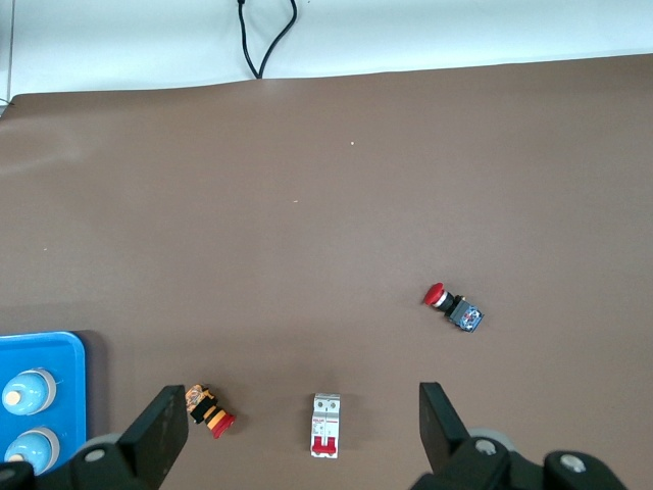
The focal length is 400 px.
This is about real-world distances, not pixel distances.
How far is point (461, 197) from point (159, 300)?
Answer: The distance of point (461, 197) from point (159, 300) is about 49.1 cm.
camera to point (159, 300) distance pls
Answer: The depth of point (159, 300) is 60.6 cm.
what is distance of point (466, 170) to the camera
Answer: Point (466, 170) appears at a camera distance of 60.9 cm.
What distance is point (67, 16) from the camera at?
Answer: Along the camera's viewing axis, point (67, 16) is 66.2 cm out.
